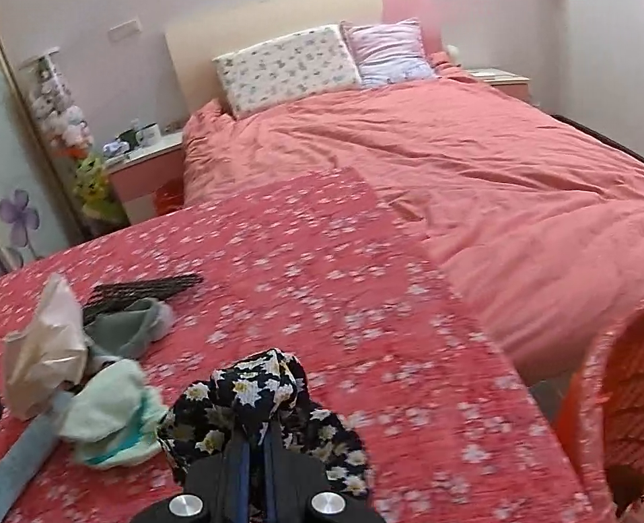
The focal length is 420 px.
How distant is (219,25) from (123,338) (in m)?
2.056

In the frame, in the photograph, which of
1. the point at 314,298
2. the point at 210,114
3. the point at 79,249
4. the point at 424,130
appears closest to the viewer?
the point at 314,298

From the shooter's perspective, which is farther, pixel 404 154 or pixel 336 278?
pixel 404 154

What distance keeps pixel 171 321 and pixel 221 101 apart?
191.5 cm

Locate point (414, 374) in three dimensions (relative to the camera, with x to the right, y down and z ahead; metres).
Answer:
(0.054, 0.063, 0.227)

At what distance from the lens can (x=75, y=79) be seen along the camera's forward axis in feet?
5.887

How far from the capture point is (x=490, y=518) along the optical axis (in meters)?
0.150

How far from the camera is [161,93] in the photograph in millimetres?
1998

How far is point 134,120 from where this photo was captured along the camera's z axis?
2.017 m

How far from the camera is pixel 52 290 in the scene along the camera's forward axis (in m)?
0.232

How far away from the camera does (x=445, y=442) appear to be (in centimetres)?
18.8

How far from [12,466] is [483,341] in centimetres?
30.8

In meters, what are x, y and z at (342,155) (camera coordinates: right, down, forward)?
(0.067, -0.325, 1.241)

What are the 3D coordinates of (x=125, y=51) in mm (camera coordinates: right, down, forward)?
(-973, -1157, 1819)

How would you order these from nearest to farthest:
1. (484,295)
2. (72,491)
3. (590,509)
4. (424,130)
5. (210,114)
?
(590,509) → (72,491) → (484,295) → (424,130) → (210,114)

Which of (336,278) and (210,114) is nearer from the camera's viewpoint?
(336,278)

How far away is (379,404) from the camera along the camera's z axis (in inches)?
8.41

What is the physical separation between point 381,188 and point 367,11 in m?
1.547

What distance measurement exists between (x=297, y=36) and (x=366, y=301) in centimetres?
197.2

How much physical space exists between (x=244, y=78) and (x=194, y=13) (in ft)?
1.676

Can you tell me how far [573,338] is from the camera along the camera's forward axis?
561mm

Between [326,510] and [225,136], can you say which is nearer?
[326,510]

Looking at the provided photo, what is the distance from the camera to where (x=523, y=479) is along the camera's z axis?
0.531ft
